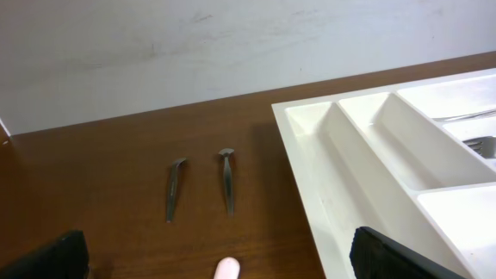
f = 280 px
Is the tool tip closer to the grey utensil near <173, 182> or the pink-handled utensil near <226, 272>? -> pink-handled utensil
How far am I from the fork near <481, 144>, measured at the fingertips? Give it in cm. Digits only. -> 40.6
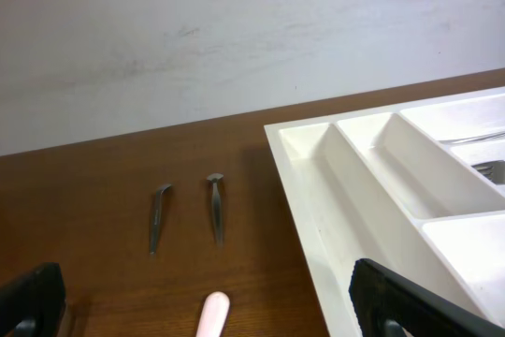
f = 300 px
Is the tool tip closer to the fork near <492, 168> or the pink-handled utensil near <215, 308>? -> pink-handled utensil
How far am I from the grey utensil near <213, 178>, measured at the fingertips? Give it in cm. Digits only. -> 33.6
